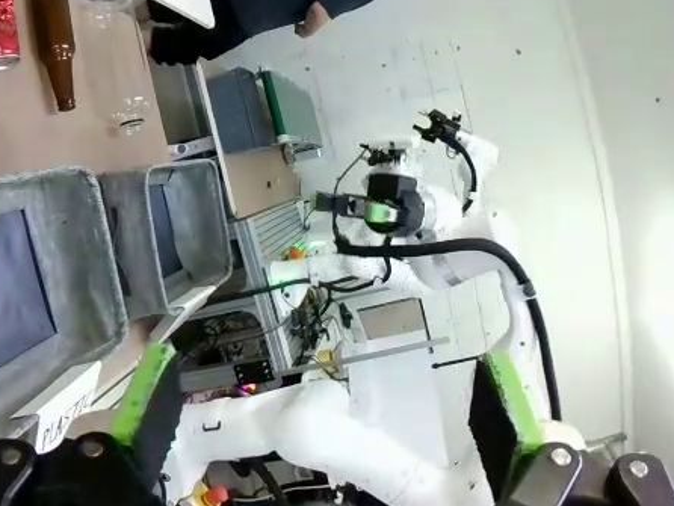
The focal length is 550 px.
Input: what's the real distance the spot at column 228, row 410 to the basket located at column 179, row 234
Output: 0.33 m
Input: Which one is more distant from the lens: the spot at column 398, row 132 or the basket located at column 179, row 234?
Output: The spot at column 398, row 132
Input: Need depth of the spot at column 647, row 185 from the camera.
Output: 2.86 m
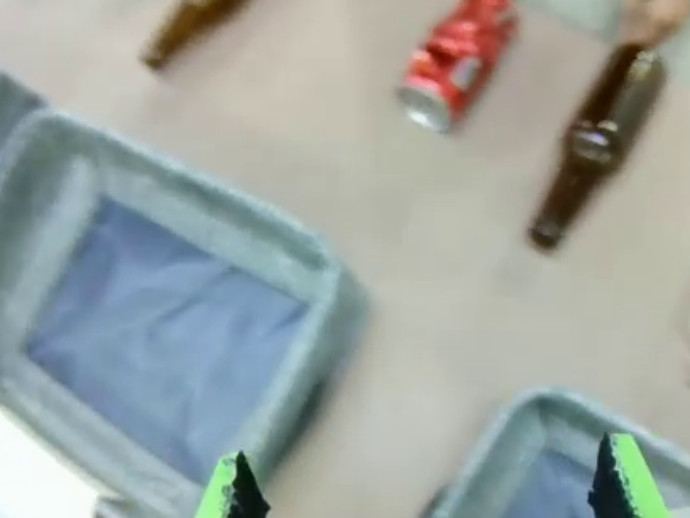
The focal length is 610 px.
Input: what's the real distance the spot at column 450, row 263 to the crushed red can located at column 459, row 58
Output: 0.16 m
Input: Which one is more distant from the lens: the crushed red can located at column 459, row 58 or the spot at column 198, row 73?
Output: The spot at column 198, row 73
Input: Need depth of the spot at column 127, row 515 from the camera.
Output: 0.36 m
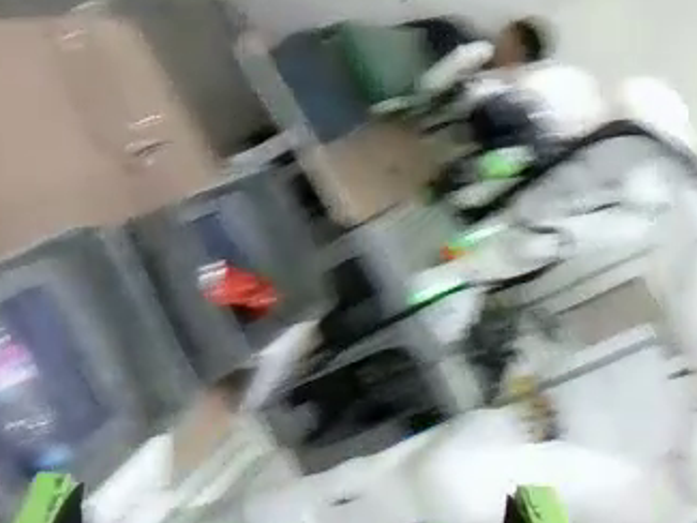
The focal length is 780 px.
Input: what's the real distance the spot at column 282, row 491 to the spot at column 176, row 136
Output: 0.56 m
Input: Which one is more distant from the lens: the spot at column 282, row 491 or the spot at column 560, row 314?
Output: The spot at column 560, row 314
Input: Need depth of the red can located at column 239, row 288 from the camera.
Output: 1.02 m
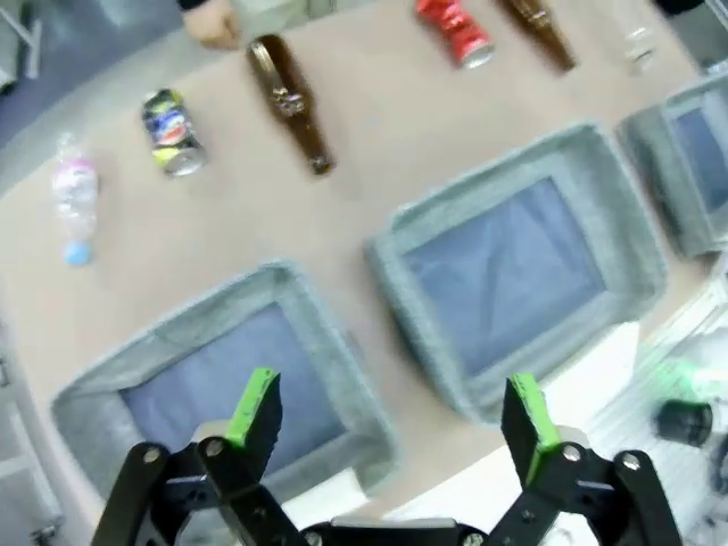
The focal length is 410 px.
Input: what's the real distance the crushed red can located at column 455, row 31 to the black printed can located at column 172, row 133
Output: 0.36 m
Input: Which one is more distant from the lens: the spot at column 127, row 312 or the spot at column 537, row 516?
Output: The spot at column 127, row 312
Input: Need depth of the black printed can located at column 172, row 133 from the camera.
Output: 0.41 m
